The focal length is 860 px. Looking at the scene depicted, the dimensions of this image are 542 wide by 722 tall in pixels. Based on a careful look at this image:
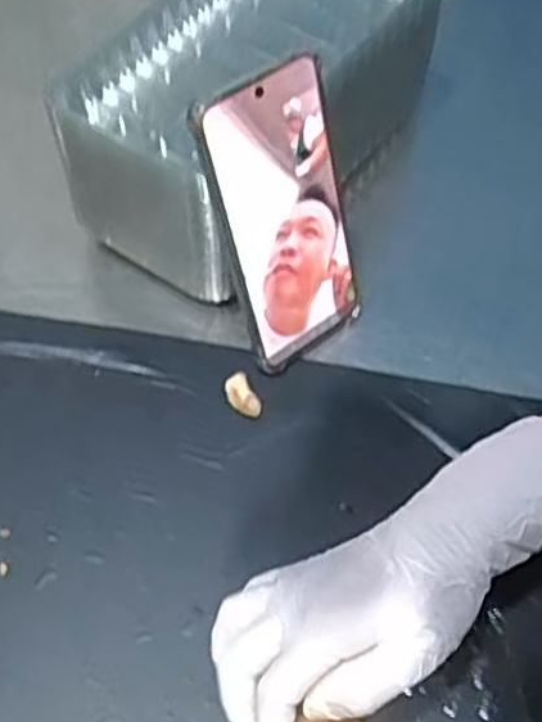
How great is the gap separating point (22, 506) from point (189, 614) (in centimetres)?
11.1

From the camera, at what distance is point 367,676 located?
33.8 centimetres

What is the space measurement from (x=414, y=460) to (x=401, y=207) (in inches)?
7.16

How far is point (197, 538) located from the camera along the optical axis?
0.450 meters

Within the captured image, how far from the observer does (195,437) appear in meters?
0.483

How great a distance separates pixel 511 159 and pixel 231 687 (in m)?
0.407

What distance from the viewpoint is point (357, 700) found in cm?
33.7

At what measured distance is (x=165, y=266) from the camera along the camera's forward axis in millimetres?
516

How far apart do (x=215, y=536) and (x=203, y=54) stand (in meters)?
0.288

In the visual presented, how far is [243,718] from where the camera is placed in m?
0.362

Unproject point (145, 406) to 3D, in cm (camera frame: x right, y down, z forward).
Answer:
(-7.3, 2.8, 49.6)

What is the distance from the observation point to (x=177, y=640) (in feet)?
1.379

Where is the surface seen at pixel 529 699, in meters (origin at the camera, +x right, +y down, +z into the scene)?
(0.123, 0.162, 0.402)

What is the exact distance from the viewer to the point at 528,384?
1.660 ft

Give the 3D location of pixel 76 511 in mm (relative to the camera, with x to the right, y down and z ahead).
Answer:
(-105, 82, 458)

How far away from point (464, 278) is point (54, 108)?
0.262 metres

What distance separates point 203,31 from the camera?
541 mm
